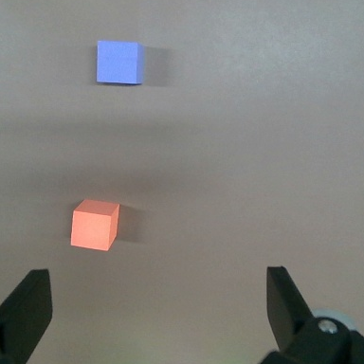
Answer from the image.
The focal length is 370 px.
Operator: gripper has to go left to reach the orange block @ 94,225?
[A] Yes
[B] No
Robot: A
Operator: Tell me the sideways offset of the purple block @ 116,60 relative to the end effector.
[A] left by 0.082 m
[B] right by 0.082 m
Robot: A
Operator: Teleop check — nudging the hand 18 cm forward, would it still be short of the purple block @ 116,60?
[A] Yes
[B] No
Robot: A
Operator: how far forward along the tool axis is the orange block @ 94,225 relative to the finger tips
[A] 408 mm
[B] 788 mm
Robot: A
